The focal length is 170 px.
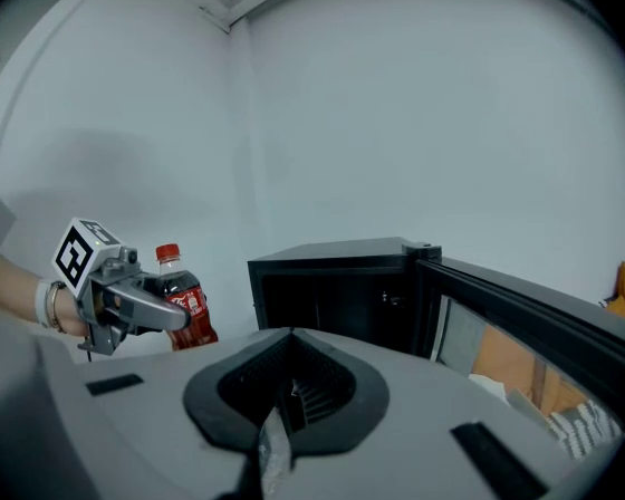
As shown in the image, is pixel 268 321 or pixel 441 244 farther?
pixel 441 244

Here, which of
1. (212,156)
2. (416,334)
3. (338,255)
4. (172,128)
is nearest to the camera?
(416,334)

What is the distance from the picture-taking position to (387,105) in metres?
0.51

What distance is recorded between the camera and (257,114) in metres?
0.69

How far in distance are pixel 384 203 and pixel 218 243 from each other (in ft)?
2.27

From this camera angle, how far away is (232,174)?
748 millimetres

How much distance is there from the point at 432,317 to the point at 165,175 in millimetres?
836

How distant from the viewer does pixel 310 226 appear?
700 millimetres

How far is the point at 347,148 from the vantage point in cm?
59.8

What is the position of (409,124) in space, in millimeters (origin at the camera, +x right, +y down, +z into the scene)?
(363, -458, 499)

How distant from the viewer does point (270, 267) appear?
376 millimetres

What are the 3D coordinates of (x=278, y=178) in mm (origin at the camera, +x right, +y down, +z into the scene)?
(-148, -323, 708)

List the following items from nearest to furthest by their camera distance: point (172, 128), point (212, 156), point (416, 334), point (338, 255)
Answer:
1. point (416, 334)
2. point (338, 255)
3. point (172, 128)
4. point (212, 156)

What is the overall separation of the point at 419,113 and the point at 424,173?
236 mm

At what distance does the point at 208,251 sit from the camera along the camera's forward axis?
2.020ft

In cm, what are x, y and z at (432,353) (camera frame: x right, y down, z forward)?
(19.7, 16.4, 21.9)

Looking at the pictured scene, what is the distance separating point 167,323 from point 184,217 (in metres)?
0.56

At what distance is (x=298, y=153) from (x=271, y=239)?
1.318 feet

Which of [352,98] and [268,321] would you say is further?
[352,98]

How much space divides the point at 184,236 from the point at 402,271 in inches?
27.05

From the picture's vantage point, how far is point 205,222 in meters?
0.61

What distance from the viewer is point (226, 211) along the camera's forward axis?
2.323 feet

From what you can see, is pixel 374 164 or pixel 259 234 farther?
pixel 259 234
